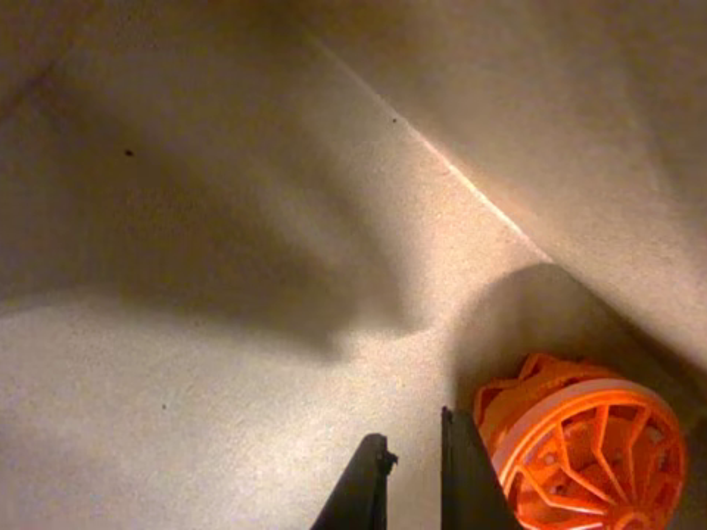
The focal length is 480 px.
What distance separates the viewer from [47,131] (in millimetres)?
93

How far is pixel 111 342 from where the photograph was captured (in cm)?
10.4

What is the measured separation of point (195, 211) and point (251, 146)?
1.7 centimetres

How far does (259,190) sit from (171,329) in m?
0.035

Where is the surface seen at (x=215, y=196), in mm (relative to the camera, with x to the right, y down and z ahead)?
(-28, -14, 100)

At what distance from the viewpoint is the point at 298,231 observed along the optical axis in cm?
10.3

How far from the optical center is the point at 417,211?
0.105 meters

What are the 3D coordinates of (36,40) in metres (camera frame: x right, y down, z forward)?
(-0.054, -0.039, 0.086)

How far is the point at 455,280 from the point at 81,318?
0.264ft

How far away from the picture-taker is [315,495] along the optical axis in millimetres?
120

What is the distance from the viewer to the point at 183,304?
4.10 inches

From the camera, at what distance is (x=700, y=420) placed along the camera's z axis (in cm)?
13.1

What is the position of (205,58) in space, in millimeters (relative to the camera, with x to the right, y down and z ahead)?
(-28, -40, 93)

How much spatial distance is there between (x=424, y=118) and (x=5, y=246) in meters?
0.086

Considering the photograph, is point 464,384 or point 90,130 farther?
point 464,384

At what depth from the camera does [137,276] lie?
0.102 m

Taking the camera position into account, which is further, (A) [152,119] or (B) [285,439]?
(B) [285,439]

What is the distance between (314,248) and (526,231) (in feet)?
0.162

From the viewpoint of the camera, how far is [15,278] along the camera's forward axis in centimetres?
9.9

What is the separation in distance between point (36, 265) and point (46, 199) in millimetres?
14
